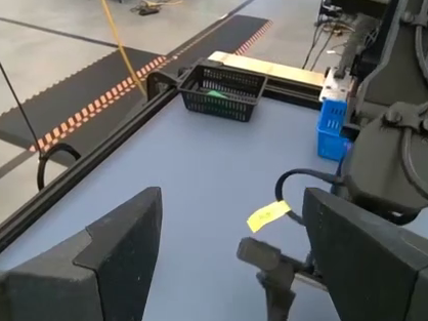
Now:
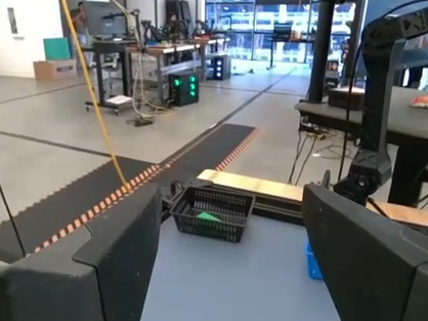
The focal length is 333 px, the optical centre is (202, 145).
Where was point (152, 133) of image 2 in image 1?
[158, 23]
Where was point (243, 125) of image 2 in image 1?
[255, 17]
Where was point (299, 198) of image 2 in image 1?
[313, 82]
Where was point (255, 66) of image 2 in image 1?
out of view
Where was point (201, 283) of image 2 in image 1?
[208, 157]
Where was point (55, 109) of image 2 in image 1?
out of view
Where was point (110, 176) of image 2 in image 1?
[116, 67]
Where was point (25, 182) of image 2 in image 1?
[29, 70]
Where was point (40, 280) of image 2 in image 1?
on the gripper
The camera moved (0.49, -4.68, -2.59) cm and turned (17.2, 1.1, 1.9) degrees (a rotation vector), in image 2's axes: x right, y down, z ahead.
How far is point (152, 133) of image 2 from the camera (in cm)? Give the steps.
In image 1: (158, 23)
Lens distortion: small
Corrected for the turn = (158, 23) rotated by (-17.2, -1.1, -1.9) degrees = (152, 129)
Disparity in y = 129 − 133 = -4 px, too small to triangulate
Estimated depth ≈ 397.4 cm
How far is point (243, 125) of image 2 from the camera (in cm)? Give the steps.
In image 1: (255, 17)
Lens distortion: small
Corrected for the turn = (255, 17) rotated by (-17.2, -1.1, -1.9) degrees = (243, 121)
Disparity in y = 121 − 125 = -4 px, too small to triangulate
Estimated depth ≈ 422.3 cm
